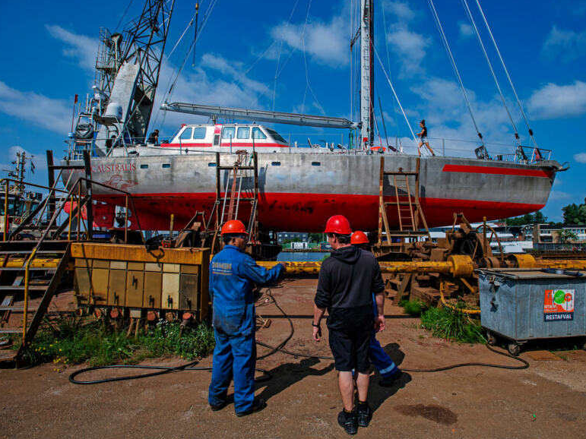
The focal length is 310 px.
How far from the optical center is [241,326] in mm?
2990

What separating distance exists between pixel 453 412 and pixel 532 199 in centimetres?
1200

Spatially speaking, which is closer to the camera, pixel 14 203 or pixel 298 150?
pixel 298 150

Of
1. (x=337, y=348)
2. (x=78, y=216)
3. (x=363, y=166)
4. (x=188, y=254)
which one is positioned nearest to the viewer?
(x=337, y=348)

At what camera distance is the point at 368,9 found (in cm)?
1389

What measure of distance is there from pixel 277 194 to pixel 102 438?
9.58 meters

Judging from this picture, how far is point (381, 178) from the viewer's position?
35.2ft

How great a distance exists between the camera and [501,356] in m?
4.08

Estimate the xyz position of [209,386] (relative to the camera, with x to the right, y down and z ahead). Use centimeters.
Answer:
(-80, 161, 302)

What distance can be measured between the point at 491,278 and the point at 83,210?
1461cm

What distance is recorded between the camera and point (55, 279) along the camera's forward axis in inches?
163

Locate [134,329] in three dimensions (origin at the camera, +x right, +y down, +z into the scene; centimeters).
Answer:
(-233, 161, 461)

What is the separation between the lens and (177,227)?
13701 mm

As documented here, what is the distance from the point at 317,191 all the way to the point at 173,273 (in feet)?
25.4

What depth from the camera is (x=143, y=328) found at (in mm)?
4608

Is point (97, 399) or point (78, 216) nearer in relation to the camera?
point (97, 399)

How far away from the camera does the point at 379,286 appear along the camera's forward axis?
291 cm

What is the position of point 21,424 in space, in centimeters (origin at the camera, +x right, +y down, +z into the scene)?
(-228, 172, 263)

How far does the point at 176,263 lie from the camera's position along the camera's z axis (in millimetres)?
4464

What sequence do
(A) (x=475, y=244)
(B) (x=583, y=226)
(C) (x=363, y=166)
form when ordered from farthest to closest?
(B) (x=583, y=226) > (C) (x=363, y=166) > (A) (x=475, y=244)

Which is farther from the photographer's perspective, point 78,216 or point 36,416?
point 78,216

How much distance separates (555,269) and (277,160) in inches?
344

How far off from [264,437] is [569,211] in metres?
103
